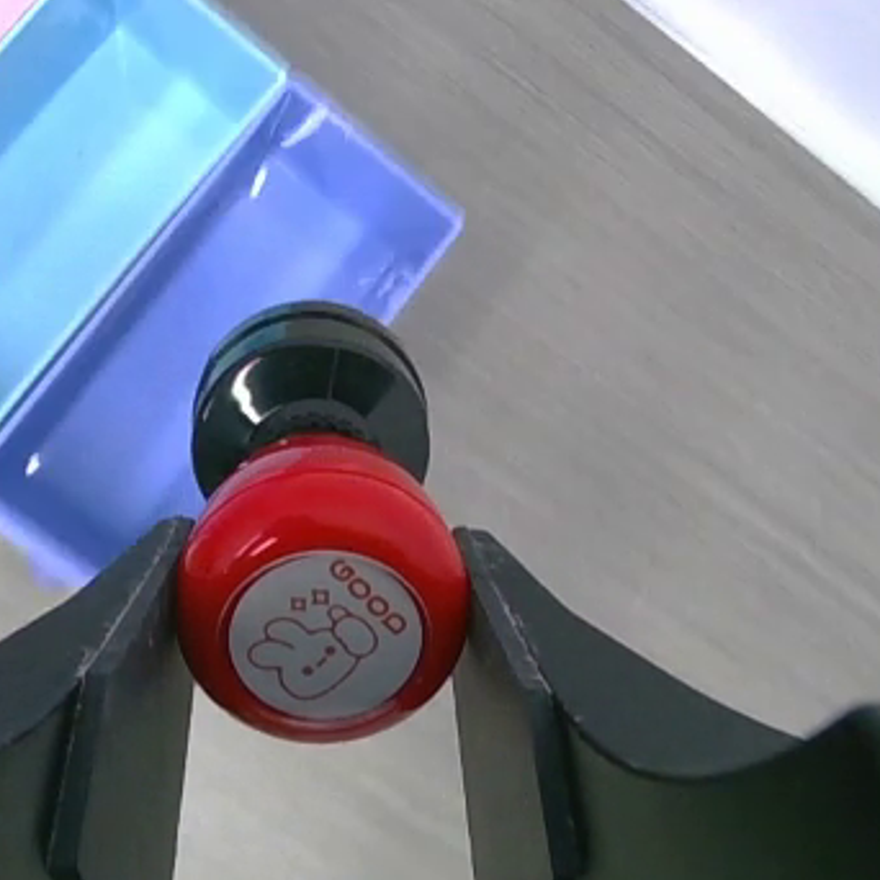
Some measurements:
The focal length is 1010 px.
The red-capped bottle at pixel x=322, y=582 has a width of 2.9 cm.
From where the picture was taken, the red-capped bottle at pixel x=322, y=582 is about 11.5 cm away.
